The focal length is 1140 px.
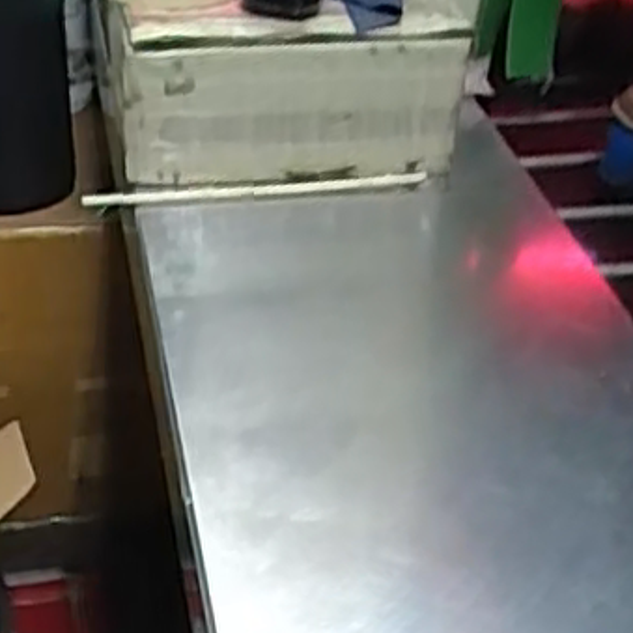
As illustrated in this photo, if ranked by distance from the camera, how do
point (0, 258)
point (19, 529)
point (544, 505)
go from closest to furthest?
point (544, 505), point (0, 258), point (19, 529)

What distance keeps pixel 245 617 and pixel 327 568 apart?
1.55 inches

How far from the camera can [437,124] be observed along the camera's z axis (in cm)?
66.9

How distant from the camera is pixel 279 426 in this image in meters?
0.495

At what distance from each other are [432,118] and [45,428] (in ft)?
1.327

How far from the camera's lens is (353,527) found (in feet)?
1.468

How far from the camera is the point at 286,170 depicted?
0.664 m

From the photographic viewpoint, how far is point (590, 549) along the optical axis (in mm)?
450

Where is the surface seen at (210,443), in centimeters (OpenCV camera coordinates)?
(-4.5, 5.4, 48.3)

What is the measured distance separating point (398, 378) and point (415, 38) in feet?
0.715

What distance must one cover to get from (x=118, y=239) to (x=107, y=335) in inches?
3.30

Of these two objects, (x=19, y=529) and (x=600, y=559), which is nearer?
(x=600, y=559)

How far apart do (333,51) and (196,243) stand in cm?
13.2

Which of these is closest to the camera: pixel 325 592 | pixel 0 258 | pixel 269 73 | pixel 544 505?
pixel 325 592

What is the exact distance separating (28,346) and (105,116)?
0.689ft

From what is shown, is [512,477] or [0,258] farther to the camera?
[0,258]

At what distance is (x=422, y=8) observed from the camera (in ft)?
2.186

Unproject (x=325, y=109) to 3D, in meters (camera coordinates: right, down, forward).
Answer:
(0.005, -0.115, 0.647)

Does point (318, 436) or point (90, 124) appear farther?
point (90, 124)

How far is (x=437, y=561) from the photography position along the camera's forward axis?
0.435 m

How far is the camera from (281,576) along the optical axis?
1.406ft

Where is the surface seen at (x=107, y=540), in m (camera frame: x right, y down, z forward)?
(-0.187, 0.200, 1.001)

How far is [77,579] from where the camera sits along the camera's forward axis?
40.94 inches
